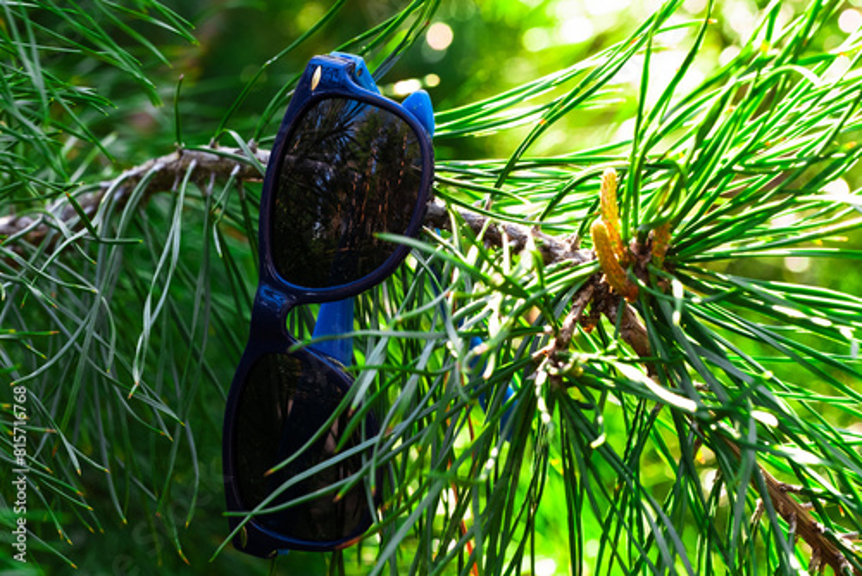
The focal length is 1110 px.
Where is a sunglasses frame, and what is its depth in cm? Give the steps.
Position in the image: (292, 295)
Opposite edges: (254, 554), (354, 57)
Size in the image = √((354 - 254)² + (554 - 57)²) = 507 px
True size ≈ 14.3 cm
Distance from the camera = focal length × true size / size in the image = 1110 × 14.3 / 507 = 31.3 cm
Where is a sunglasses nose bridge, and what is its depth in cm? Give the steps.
Position in the image: (269, 313)
Opposite edges: (266, 338), (273, 288)
Size in the image = √((273 - 266)² + (338 - 288)²) = 50 px
True size ≈ 1.4 cm
Distance from the camera = focal length × true size / size in the image = 1110 × 1.4 / 50 = 31.1 cm
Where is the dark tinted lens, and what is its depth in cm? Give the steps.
Position in the image: (281, 435)
Opposite edges: (271, 354), (321, 542)
Size in the image = √((321 - 271)² + (542 - 354)²) = 195 px
True size ≈ 5.6 cm
Distance from the camera = focal length × true size / size in the image = 1110 × 5.6 / 195 = 31.9 cm
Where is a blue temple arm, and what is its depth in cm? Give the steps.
Position in the image: (343, 307)
Opposite edges: (333, 356), (412, 93)
Size in the image = √((412 - 333)² + (356 - 93)²) = 275 px
True size ≈ 7.9 cm
Distance from the camera = focal length × true size / size in the image = 1110 × 7.9 / 275 = 31.9 cm
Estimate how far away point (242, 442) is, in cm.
32.6
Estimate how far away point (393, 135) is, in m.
0.308
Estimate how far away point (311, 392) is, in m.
0.317
